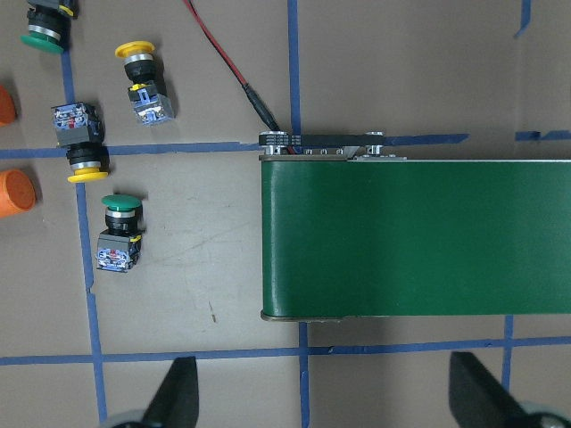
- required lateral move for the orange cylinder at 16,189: Left
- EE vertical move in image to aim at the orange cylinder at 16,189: Up
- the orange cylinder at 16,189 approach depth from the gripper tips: 10.6 inches
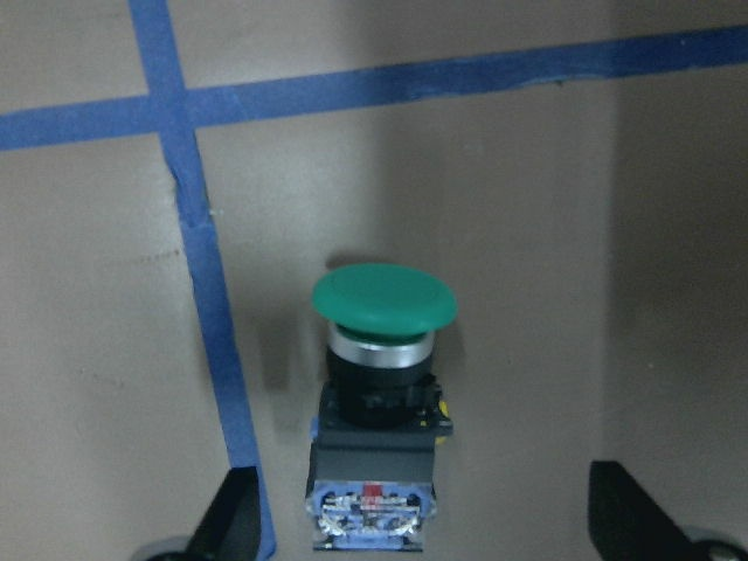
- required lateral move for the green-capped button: Left
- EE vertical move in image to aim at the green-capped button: Up
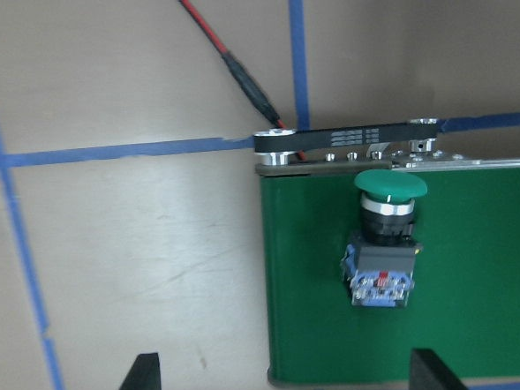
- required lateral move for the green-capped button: Right
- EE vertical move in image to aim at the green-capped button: Up
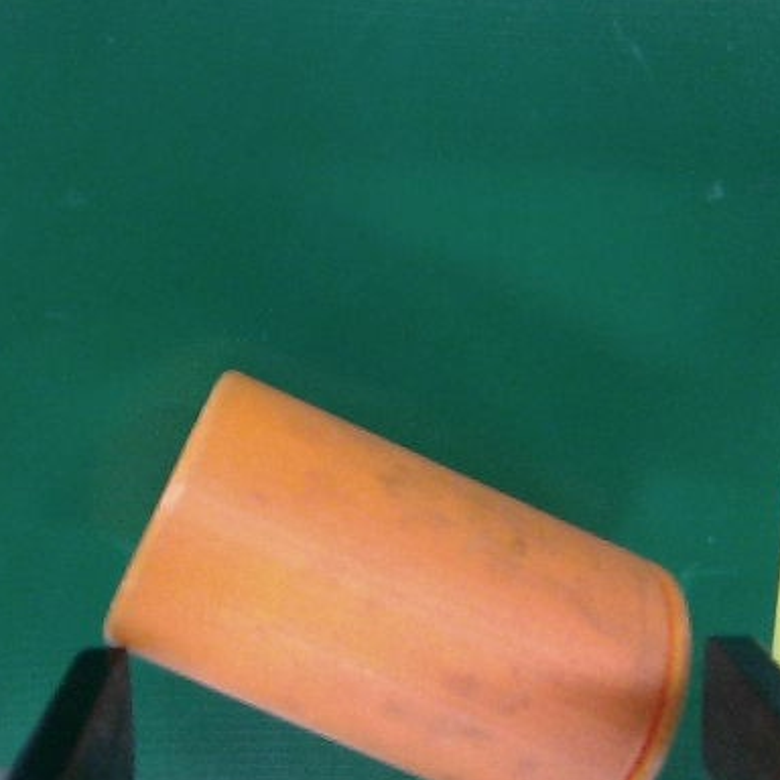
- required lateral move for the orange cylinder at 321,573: Left
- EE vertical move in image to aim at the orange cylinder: Up
